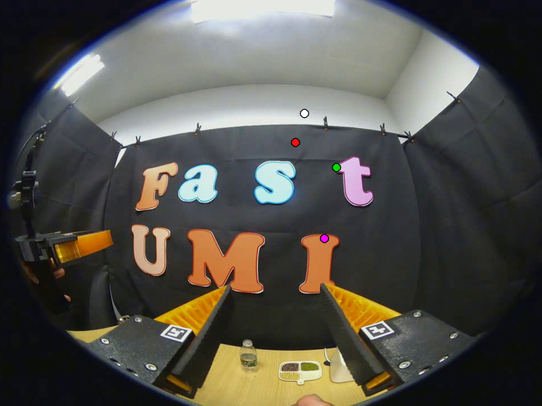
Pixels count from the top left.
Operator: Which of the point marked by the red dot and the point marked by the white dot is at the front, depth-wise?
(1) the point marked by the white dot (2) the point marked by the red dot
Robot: (2) the point marked by the red dot
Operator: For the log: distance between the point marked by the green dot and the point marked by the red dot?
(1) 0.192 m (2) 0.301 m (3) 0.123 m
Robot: (1) 0.192 m
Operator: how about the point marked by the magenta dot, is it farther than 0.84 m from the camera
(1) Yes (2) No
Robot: (2) No
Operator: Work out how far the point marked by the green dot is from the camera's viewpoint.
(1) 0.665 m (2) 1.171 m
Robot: (1) 0.665 m
